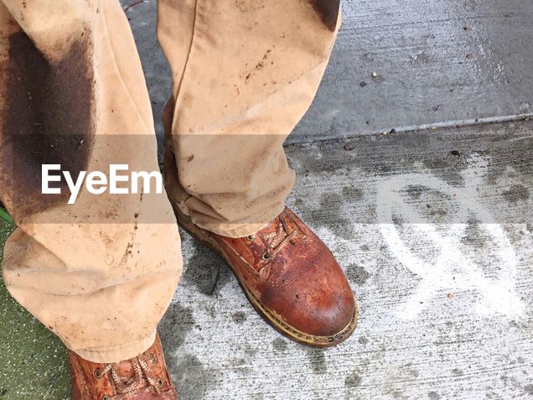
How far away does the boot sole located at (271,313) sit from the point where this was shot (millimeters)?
about 1062 millimeters

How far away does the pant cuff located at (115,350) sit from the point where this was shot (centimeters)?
about 95.5 centimeters

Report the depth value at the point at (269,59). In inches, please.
about 36.1 inches

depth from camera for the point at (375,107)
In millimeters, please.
about 1242 millimeters

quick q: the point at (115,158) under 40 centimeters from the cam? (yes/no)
no

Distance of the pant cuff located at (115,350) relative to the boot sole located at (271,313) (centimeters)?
about 19.6 centimeters

